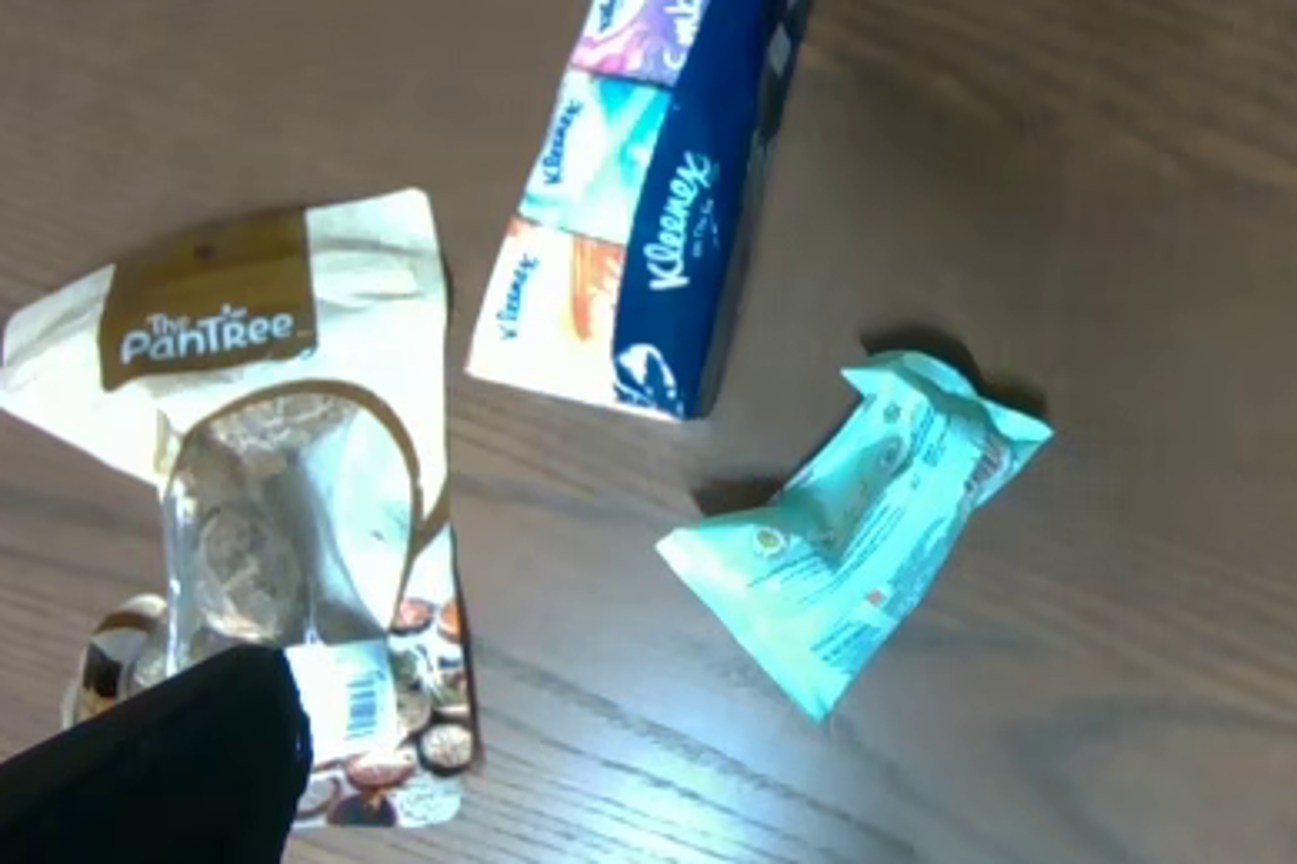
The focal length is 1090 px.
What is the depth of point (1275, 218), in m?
0.40
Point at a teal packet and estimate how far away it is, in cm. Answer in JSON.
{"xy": [811, 572], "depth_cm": 34.9}
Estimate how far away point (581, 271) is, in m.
0.35
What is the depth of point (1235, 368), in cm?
39.7
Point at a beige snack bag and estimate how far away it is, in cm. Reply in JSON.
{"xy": [231, 361], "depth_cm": 36.3}
